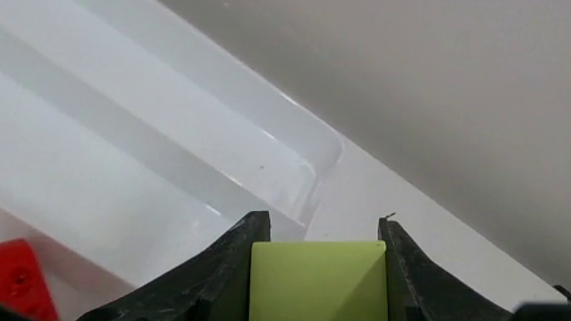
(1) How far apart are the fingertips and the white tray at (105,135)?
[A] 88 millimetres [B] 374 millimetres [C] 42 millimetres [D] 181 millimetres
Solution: [D] 181 millimetres
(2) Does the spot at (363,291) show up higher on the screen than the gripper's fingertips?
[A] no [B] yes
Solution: [A] no
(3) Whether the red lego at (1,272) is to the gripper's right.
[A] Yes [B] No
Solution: [B] No
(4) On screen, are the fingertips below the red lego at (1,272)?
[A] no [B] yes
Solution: [A] no
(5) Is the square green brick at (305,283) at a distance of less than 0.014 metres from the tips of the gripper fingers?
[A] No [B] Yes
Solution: [A] No
